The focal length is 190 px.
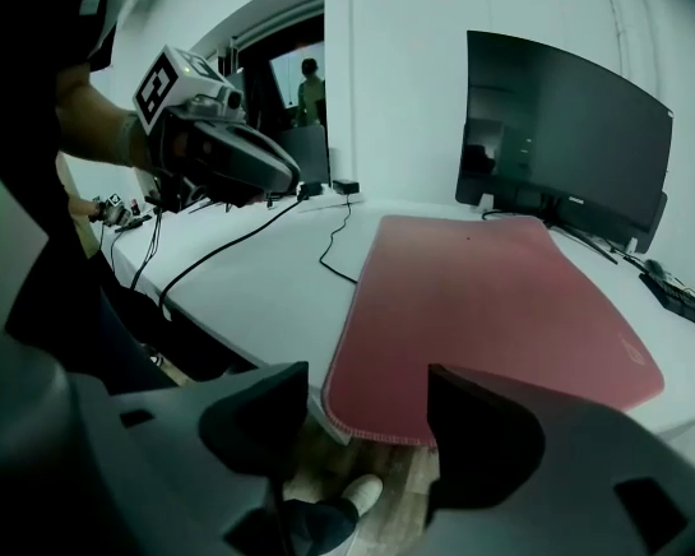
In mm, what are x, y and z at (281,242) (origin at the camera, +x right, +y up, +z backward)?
(-129, 67, -362)

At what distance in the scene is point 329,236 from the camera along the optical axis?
1.219 ft

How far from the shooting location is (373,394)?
12.5 cm

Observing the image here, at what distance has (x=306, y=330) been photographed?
18.4cm

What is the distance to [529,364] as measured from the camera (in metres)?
0.116

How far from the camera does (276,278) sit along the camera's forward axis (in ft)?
0.863

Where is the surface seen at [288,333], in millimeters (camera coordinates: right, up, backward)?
(-58, -54, -183)

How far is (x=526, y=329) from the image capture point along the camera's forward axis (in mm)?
145

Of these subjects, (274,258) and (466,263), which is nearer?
(466,263)

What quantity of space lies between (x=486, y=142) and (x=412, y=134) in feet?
0.956

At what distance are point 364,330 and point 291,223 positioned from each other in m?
0.367

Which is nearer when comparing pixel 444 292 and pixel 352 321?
pixel 352 321

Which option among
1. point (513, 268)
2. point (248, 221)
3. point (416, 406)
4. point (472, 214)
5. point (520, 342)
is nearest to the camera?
point (416, 406)

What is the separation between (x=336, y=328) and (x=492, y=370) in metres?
0.144

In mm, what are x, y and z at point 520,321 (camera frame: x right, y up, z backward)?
(180, -48, -154)

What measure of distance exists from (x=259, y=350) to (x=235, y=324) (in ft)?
0.170

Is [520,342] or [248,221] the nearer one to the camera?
[520,342]

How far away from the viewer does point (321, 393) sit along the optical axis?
0.132 m

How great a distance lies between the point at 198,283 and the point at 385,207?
48.9 centimetres

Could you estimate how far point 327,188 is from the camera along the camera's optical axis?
0.587m

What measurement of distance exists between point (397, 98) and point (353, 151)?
23.9cm

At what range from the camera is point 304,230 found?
1.349ft

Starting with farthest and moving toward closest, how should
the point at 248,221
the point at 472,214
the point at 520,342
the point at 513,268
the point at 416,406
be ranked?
1. the point at 248,221
2. the point at 472,214
3. the point at 513,268
4. the point at 520,342
5. the point at 416,406
